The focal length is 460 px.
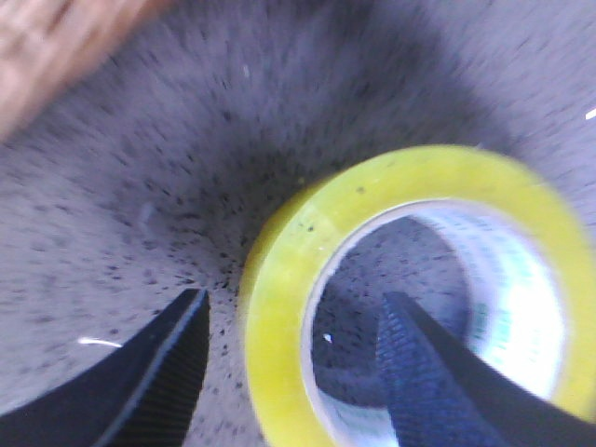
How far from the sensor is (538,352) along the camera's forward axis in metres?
0.16

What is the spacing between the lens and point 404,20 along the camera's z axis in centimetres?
17.7

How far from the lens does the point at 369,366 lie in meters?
0.18

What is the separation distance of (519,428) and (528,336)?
112 mm

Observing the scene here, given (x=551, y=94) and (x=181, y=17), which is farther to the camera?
(x=551, y=94)

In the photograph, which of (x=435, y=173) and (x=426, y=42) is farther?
(x=426, y=42)

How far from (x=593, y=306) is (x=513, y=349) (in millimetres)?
30

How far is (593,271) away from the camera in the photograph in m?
0.15

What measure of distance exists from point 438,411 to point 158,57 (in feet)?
0.47

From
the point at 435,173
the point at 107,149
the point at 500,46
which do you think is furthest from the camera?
the point at 500,46

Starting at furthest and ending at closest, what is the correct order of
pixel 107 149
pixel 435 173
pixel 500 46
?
1. pixel 500 46
2. pixel 107 149
3. pixel 435 173

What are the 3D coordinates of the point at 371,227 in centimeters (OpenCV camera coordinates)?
(2.3, 0.4, 13.6)

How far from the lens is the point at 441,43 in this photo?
0.593ft

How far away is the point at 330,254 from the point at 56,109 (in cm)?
10.7

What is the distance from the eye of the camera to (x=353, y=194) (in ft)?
0.44

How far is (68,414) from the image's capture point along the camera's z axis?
0.06 meters

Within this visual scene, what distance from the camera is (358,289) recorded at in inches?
7.12

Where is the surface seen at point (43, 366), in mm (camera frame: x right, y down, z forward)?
(-88, 53, 161)

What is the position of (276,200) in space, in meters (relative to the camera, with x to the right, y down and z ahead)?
(-0.007, -0.005, 0.174)

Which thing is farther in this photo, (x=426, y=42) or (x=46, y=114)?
(x=426, y=42)

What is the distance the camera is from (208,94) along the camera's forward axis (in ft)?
0.55

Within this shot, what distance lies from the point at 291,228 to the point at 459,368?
62mm
